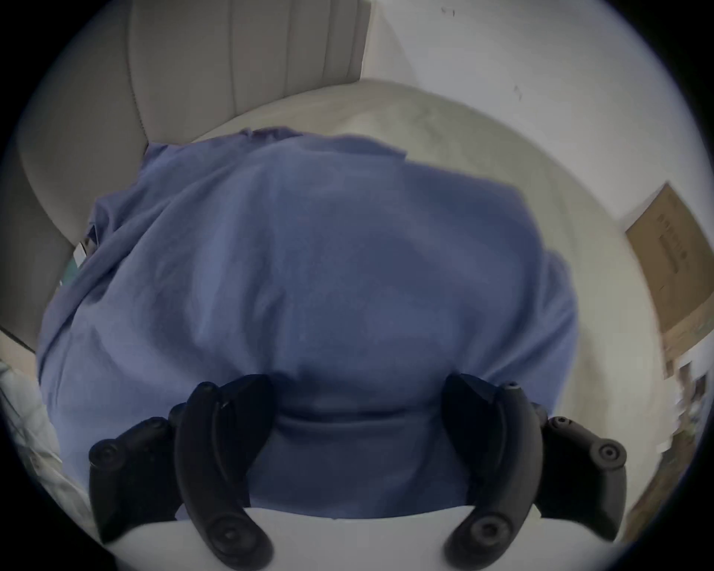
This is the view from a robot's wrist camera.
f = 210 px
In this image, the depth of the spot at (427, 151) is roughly 17.1 centimetres.
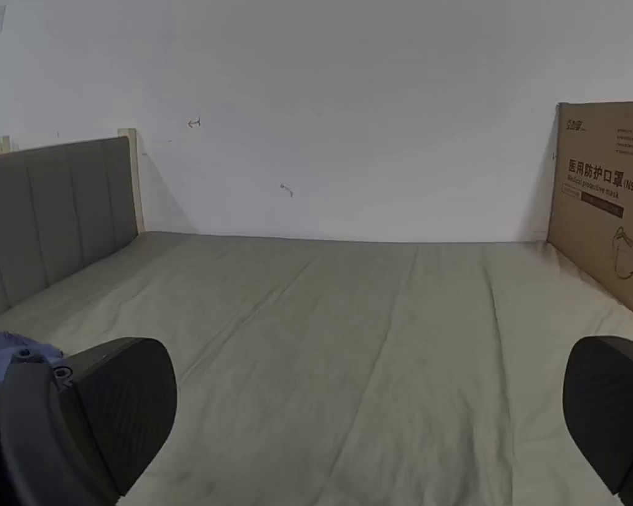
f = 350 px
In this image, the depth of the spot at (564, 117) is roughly 88.9 centimetres.
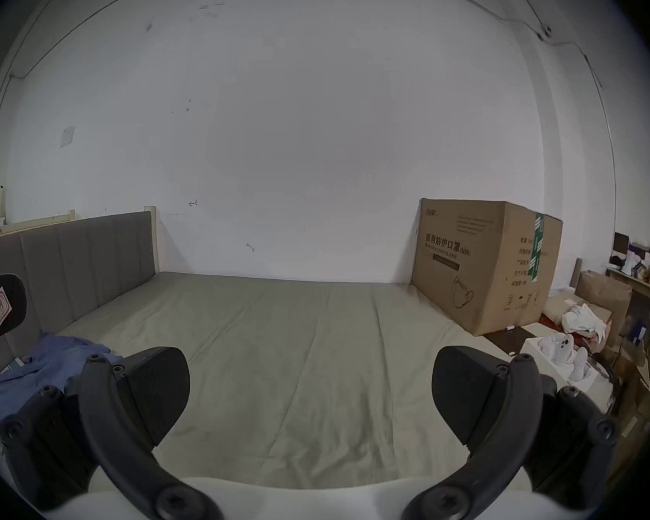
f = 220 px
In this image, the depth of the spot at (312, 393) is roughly 43.7 centimetres.
